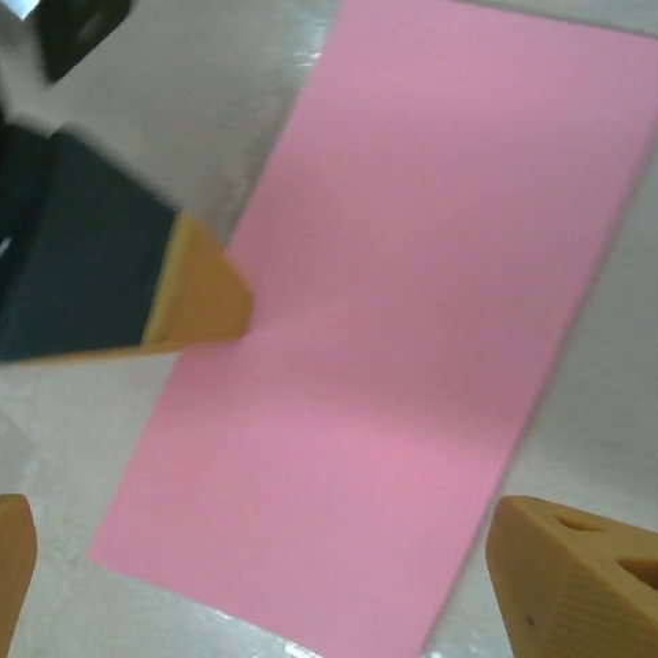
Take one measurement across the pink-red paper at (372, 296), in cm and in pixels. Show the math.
True size: about 11.7 cm
Edges: (238, 235), (545, 376)
Size in the image = sqrt((545 - 238)^2 + (376 - 235)^2) = 338 px
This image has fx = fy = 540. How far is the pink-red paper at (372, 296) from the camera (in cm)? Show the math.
Depth = focal length * true size / size in the image = 540 * 11.7 / 338 = 18.7 cm
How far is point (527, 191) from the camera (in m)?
0.162
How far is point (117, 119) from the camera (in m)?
0.256
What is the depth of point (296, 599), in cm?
17.7
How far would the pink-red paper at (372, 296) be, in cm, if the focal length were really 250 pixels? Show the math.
Depth = focal length * true size / size in the image = 250 * 11.7 / 338 = 8.7 cm
